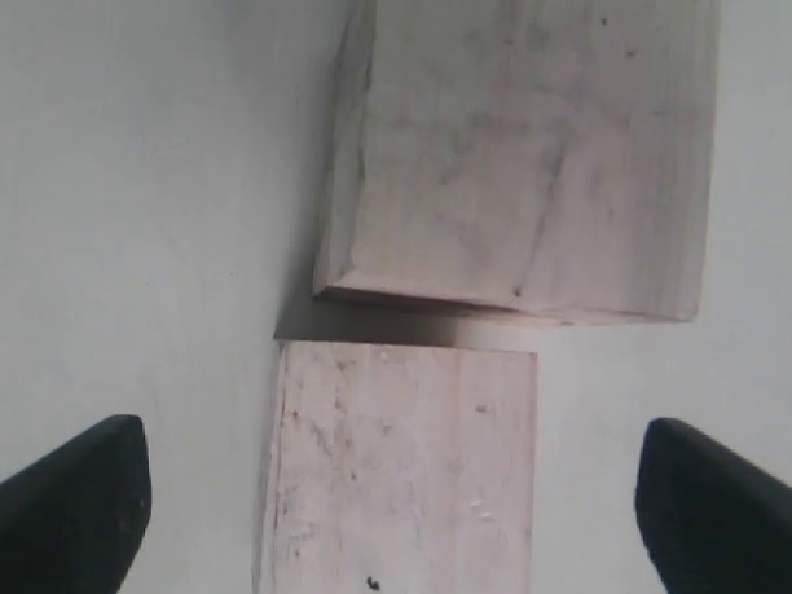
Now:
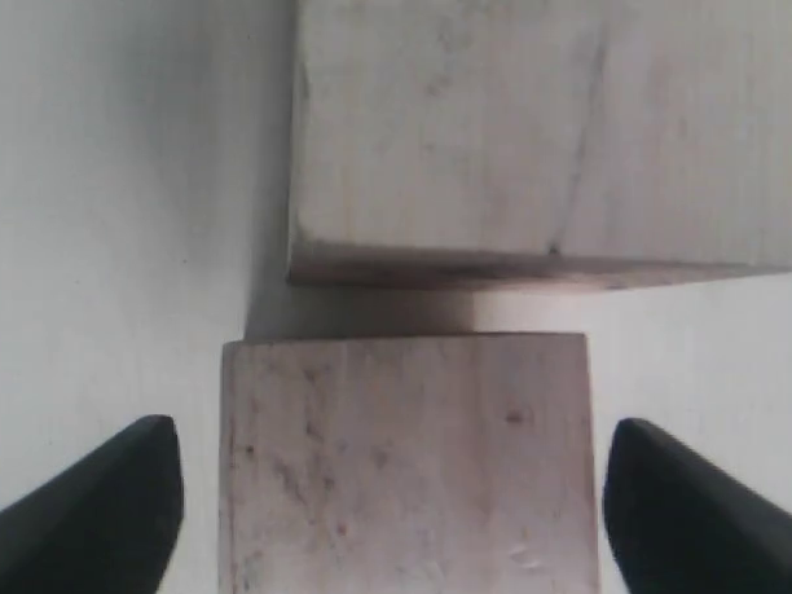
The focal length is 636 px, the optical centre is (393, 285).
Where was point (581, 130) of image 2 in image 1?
[542, 213]
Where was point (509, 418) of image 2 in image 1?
[478, 409]
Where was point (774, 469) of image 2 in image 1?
hidden
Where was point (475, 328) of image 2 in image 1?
[456, 343]
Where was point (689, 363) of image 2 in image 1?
[623, 386]
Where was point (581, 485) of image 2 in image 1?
[525, 461]
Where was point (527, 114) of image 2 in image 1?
[507, 200]
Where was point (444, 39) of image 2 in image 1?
[455, 146]
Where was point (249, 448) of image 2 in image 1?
[294, 413]
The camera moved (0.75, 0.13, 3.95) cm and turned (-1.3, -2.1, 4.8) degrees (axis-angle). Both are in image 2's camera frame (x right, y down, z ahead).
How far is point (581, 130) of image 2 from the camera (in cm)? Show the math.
Match in image 1: (542, 213)
Lens distortion: small
With the camera's turn undone = (542, 213) rotated by (1.3, 2.1, -4.8) degrees = (560, 184)
Parallax in y = 184 - 130 = 54 px
Pixels from centre = 184 - 285 = -101 px
Depth = (focal length * move down - pixels from centre * move ahead) / parallax = (636 * 0.13 - (-101) * 3.95) / 54 = (82.68 - (-398.95)) / 54 = 481.63 / 54 = 8.9 cm
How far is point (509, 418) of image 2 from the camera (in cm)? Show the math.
Match in image 1: (478, 409)
Lens distortion: small
With the camera's turn undone = (478, 409) rotated by (1.3, 2.1, -4.8) degrees = (511, 386)
Parallax in y = 386 - 418 = -32 px
Pixels from centre = 386 - 285 = 101 px
Depth = (focal length * move down - pixels from centre * move ahead) / parallax = (636 * 0.13 - 101 * 3.95) / (-32) = (82.68 - 398.95) / (-32) = -316.27 / (-32) = 9.9 cm
